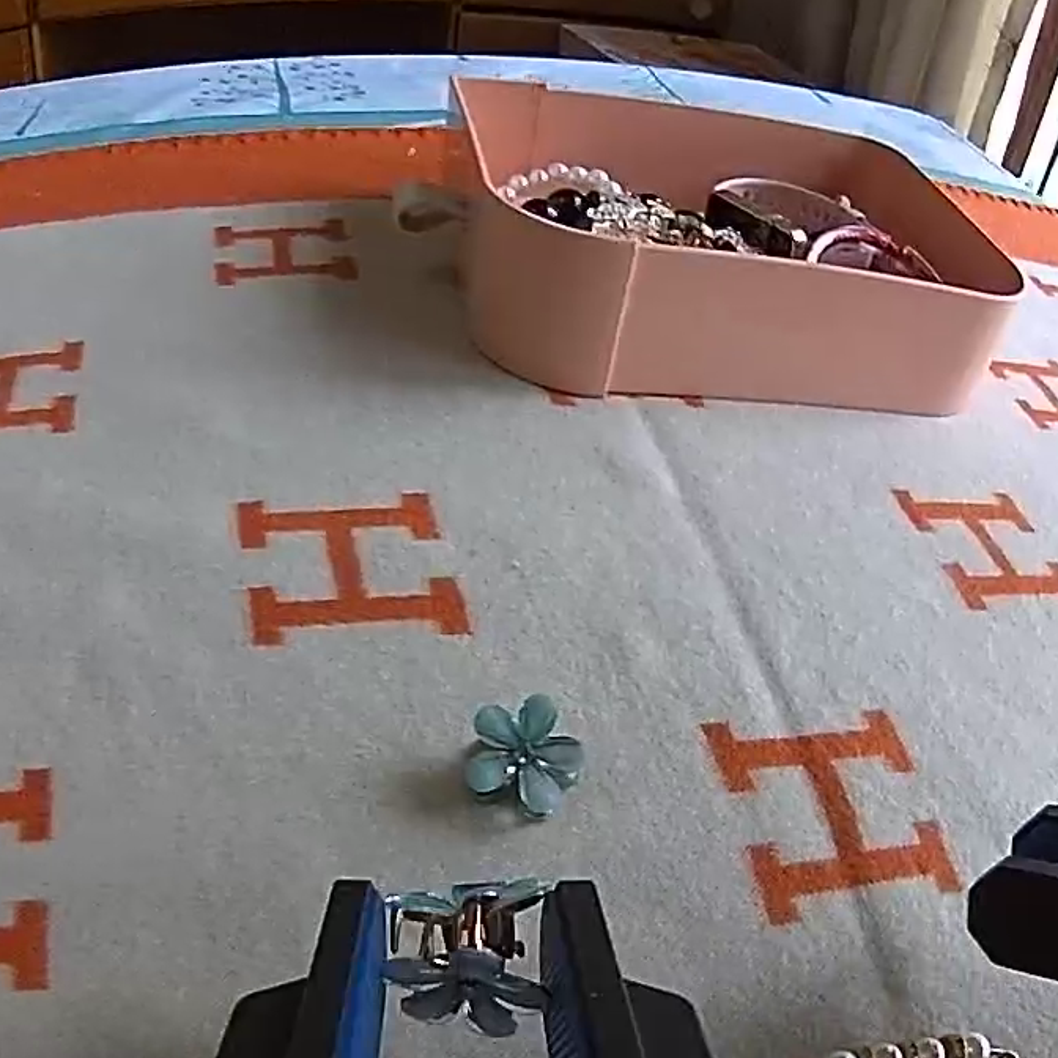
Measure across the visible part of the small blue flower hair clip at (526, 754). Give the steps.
Real span ~ 2.0 cm
Edges: (476, 746), (585, 764)
Span in the image = sqrt((585 - 476)**2 + (764 - 746)**2) = 110 px
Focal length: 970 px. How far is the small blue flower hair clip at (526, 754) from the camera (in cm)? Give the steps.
Distance = focal length * real span / span in the image = 970 * 2.0 / 110 = 17.6 cm
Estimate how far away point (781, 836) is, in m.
0.178
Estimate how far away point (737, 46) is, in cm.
89.8
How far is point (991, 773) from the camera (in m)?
0.190
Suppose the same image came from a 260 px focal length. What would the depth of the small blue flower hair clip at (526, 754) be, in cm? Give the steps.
Distance = focal length * real span / span in the image = 260 * 2.0 / 110 = 4.7 cm
